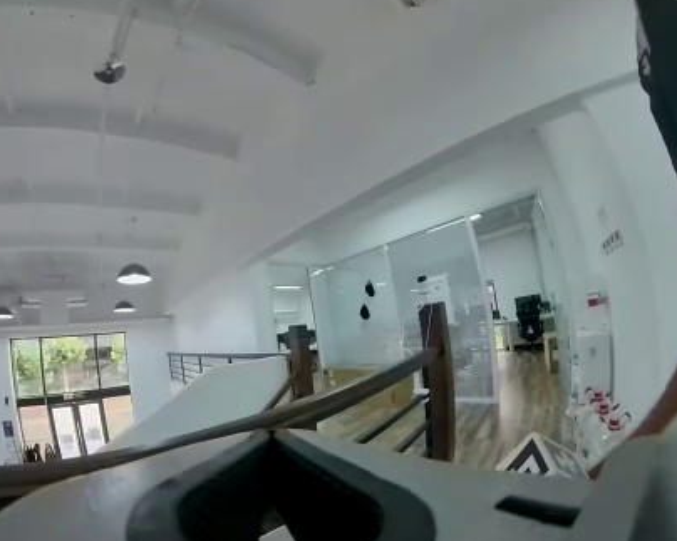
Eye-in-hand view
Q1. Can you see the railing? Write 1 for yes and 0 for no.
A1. 1

